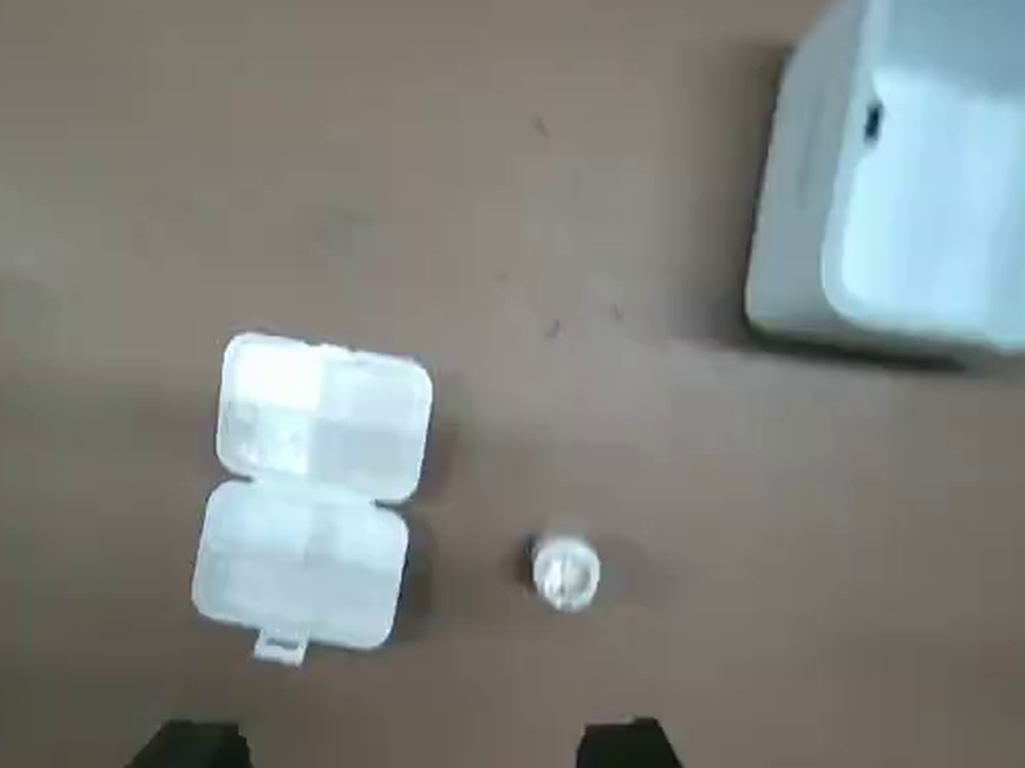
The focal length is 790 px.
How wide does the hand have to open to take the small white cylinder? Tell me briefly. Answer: Edge to edge, the small white cylinder spans 3.3 cm.
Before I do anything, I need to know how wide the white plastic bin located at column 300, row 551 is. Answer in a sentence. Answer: From the image, the width of the white plastic bin located at column 300, row 551 is estimated at 9.7 cm.
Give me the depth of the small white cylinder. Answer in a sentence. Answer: From the lens, the small white cylinder is about 39.0 cm away.
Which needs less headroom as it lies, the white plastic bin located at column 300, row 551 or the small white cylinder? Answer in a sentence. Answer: The one that's less tall is the white plastic bin.
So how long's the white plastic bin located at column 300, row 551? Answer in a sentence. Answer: The span of the white plastic bin located at column 300, row 551 along its longest direction is 16.6 cm.
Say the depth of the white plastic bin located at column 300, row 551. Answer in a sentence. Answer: The estimated depth of the white plastic bin located at column 300, row 551 from the camera is 42.6 cm.
